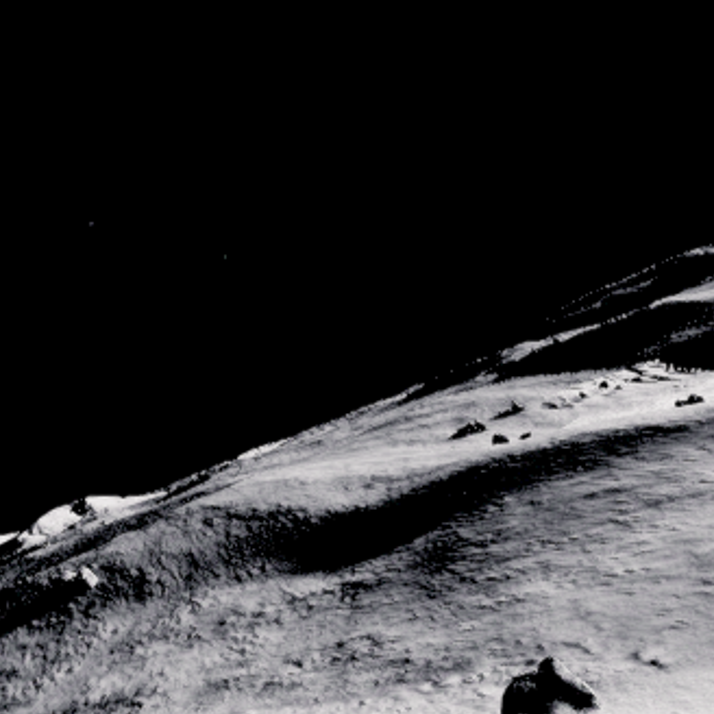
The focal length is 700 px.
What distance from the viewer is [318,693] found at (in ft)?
126

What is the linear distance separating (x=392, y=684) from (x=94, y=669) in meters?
41.7

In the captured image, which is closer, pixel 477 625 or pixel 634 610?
pixel 634 610

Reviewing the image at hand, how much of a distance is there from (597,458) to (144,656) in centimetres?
4796

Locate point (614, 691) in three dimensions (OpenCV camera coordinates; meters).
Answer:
(9.34, 12.46, 25.66)

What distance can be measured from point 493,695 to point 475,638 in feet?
29.6

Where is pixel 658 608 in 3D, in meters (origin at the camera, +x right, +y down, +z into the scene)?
(13.58, 11.73, 32.31)

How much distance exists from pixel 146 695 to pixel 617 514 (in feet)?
125

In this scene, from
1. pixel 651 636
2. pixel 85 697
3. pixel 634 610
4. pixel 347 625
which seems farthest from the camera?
pixel 85 697

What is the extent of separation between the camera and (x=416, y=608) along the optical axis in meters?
49.2

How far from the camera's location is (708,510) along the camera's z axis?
47.2 metres

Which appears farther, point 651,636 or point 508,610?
point 508,610

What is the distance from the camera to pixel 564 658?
3050cm

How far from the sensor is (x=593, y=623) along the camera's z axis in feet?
109

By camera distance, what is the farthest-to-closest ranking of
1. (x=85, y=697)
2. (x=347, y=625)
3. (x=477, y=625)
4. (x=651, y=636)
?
(x=85, y=697), (x=347, y=625), (x=477, y=625), (x=651, y=636)

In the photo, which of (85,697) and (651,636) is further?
(85,697)

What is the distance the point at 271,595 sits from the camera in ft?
235

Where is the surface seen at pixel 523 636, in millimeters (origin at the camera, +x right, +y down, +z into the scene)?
(8192, 14300, 34891)

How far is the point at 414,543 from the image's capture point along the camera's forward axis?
70164 millimetres

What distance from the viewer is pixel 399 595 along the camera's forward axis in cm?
5485

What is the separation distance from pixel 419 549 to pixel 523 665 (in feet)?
118

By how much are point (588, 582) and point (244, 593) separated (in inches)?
1803

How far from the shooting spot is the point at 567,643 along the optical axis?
32088 millimetres
